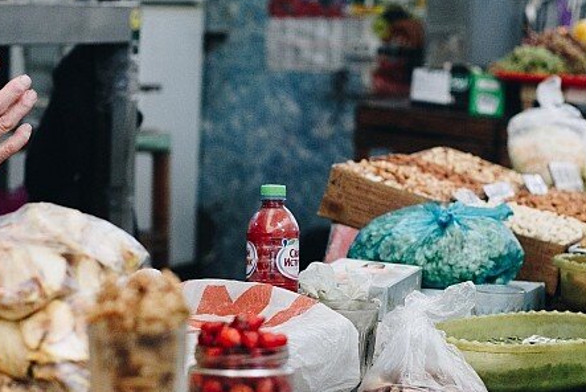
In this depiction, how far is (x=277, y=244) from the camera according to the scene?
106 inches

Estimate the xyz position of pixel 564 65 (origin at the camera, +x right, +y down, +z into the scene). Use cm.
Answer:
(117, -56, 579)

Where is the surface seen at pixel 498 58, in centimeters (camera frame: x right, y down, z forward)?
(106, -71, 693)

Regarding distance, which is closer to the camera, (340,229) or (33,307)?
(33,307)

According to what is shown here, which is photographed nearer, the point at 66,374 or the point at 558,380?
the point at 66,374

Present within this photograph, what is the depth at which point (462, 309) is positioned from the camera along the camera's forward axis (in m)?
2.88

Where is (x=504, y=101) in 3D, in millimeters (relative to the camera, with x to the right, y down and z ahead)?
(900, -401, 5698)

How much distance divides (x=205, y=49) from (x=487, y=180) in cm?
447

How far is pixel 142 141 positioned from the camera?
7.36 metres

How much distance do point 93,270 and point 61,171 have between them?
10.4ft

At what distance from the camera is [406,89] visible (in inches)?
290

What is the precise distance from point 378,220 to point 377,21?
169 inches

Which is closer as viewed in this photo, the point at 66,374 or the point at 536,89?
the point at 66,374

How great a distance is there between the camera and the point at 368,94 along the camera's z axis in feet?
26.0

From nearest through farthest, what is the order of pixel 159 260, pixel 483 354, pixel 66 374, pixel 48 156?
pixel 66 374 < pixel 483 354 < pixel 48 156 < pixel 159 260

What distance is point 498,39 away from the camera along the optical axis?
6.91m

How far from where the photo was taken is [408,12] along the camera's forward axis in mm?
7560

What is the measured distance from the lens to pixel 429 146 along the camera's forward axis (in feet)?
19.3

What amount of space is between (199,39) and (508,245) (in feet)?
16.6

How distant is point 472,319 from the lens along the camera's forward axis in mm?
2767

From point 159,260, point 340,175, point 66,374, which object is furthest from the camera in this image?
point 159,260

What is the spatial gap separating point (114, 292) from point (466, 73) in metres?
4.40

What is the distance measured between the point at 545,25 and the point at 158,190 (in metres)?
2.32
